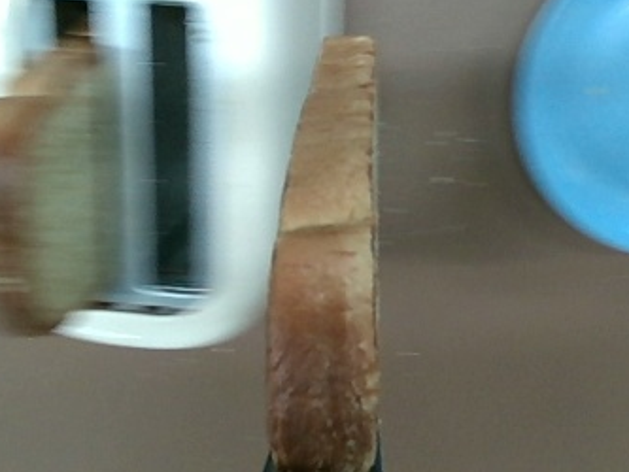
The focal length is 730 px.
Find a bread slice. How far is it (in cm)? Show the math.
Pixel: (323, 369)
Edge pixels: (272, 267), (374, 267)
Apparent size = 374 - 272 = 102 px
Real size ≈ 1.7 cm
Distance from the camera = focal length · real size / apparent size = 730 · 1.7 / 102 = 12.2 cm
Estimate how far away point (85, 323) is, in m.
0.339
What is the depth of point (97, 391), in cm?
53.6
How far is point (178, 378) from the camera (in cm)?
52.7
